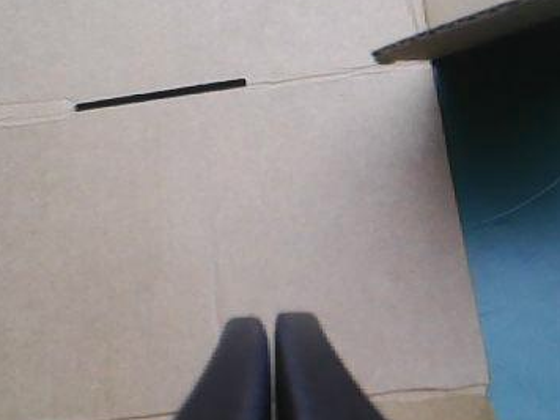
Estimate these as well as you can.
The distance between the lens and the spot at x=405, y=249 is 8.9 in.
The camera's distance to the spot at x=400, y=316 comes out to 8.7 in.
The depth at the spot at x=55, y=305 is 9.3 in.
